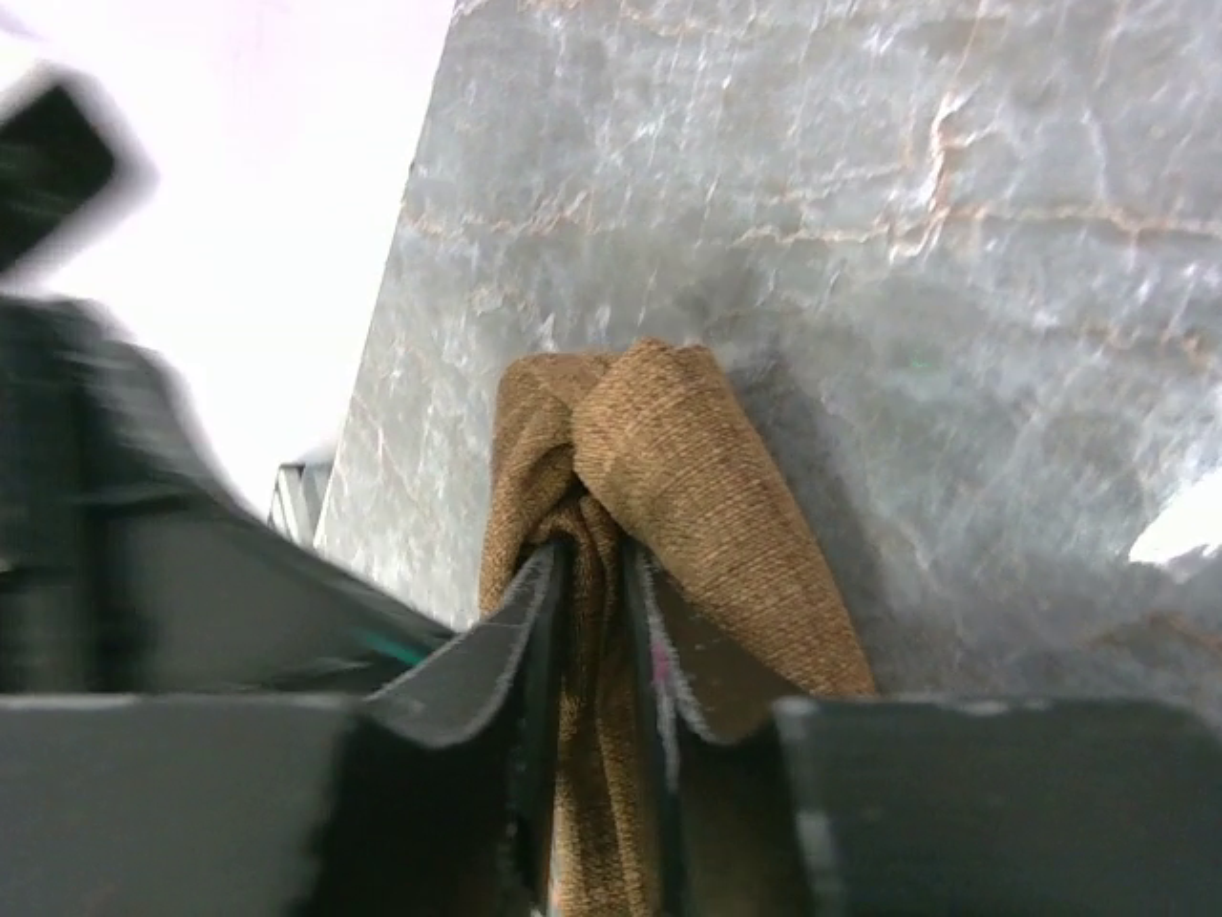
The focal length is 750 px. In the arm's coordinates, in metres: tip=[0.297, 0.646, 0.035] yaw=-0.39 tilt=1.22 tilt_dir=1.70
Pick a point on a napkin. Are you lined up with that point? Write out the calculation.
Napkin: at (688, 480)
Going straight down, the gripper lands at: (597, 564)
Error right in the image ≈ 0.034 m
Error up in the image ≈ 0.014 m
Image right, in the arm's axes = (cos(yaw), sin(yaw)) = (cos(-0.39), sin(-0.39)) = (0.925, -0.380)
Image up, in the arm's axes = (-sin(yaw), cos(yaw)) = (0.380, 0.925)
Move = error right × image right + error up × image up = 0.034 × (0.925, -0.380) + 0.014 × (0.380, 0.925) = (0.037, 0.000) m
New position = tip + move = (0.297, 0.646) + (0.037, 0.000) = (0.334, 0.646) m
Distance to move = √(0.037² + 0.000²) = 0.037 m
Lined up (within 0.02 m)? 0.037 ≥ 0.02, so no
